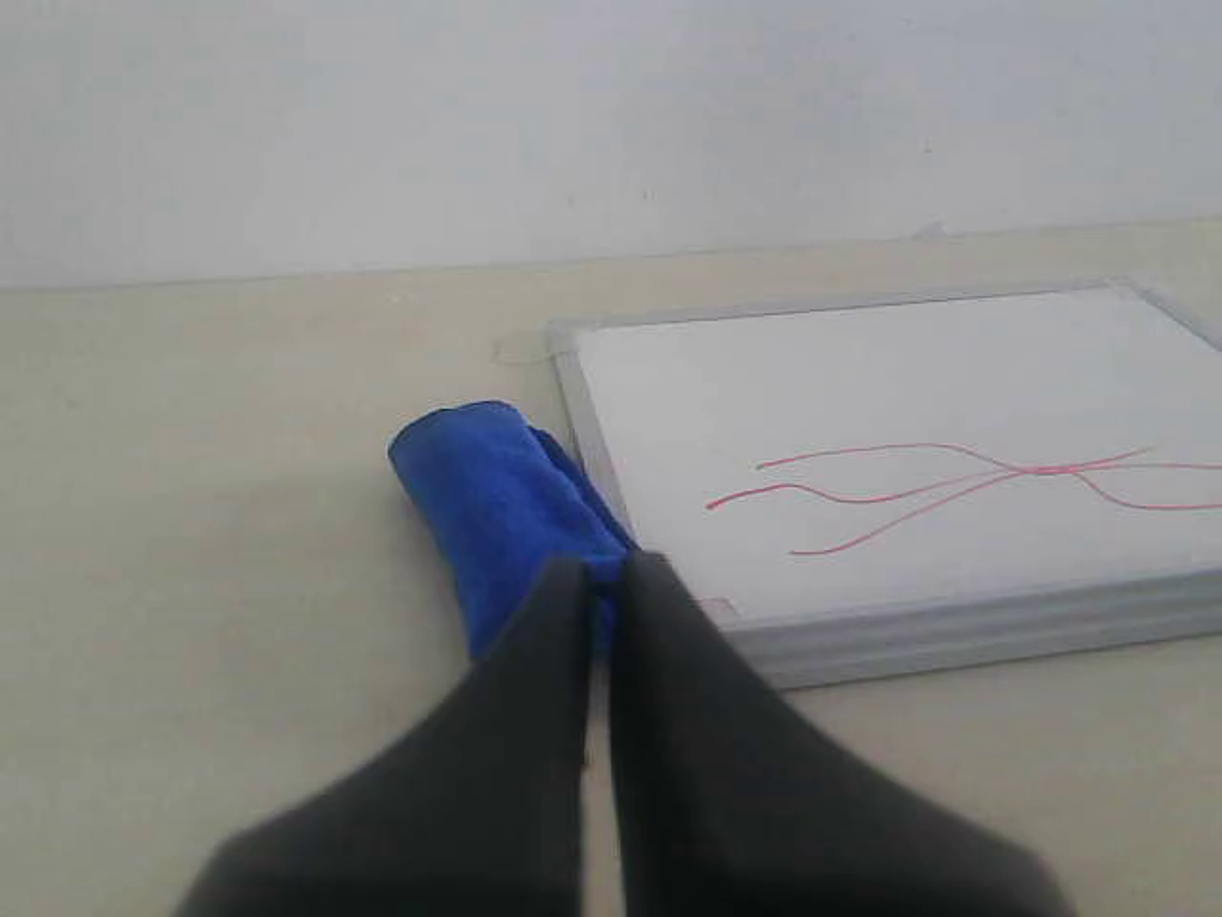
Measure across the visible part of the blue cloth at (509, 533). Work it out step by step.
Actual size ≈ 7.6 cm
Edges: (444, 560), (600, 496)
Apparent size = √((600 - 444)² + (560 - 496)²) = 169 px
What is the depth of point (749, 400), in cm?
52.0
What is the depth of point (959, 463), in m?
0.470
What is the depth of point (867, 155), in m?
0.683
